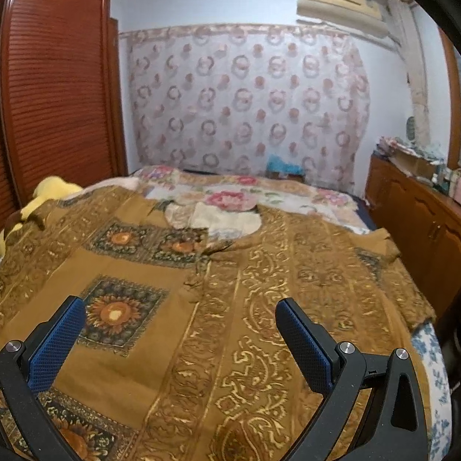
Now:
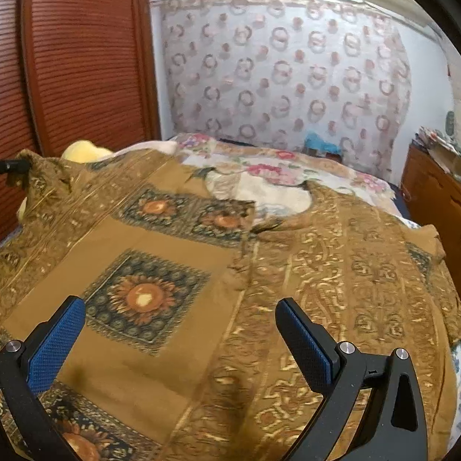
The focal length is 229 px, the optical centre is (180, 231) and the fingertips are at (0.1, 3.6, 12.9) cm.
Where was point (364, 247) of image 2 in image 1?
[311, 257]
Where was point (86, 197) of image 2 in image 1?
[60, 231]
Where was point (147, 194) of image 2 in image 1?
[114, 227]
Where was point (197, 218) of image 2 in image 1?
[157, 246]
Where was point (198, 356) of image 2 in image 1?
[162, 355]
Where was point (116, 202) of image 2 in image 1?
[87, 234]
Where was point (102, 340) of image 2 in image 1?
[82, 349]
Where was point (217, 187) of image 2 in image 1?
[175, 217]
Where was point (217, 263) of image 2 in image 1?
[174, 282]
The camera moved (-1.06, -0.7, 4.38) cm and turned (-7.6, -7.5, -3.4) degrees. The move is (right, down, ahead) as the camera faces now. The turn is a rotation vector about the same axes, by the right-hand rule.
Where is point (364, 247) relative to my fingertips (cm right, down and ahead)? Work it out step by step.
Match in image 1: (311, 257)
Lens distortion: too large to triangulate
Estimated depth ≈ 21.4 cm
Right of the camera ≈ 22.7 cm
Down from the camera ≈ 1.9 cm
Offset = (right, down, depth) - fingertips = (22.7, 1.9, 21.4) - (0.1, 3.6, 12.9) = (22.6, -1.7, 8.5) cm
If I closed now, would that point be between the fingertips? no
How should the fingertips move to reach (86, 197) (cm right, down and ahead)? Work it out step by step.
Match in image 1: (60, 231)
Lens distortion: too large to triangulate
Estimated depth ≈ 28.9 cm
Right of the camera ≈ -12.8 cm
Down from the camera ≈ -4.6 cm
Offset = (right, down, depth) - fingertips = (-12.8, -4.6, 28.9) - (0.1, 3.6, 12.9) = (-12.9, -8.2, 16.0) cm
If I closed now, would that point be between the fingertips? no
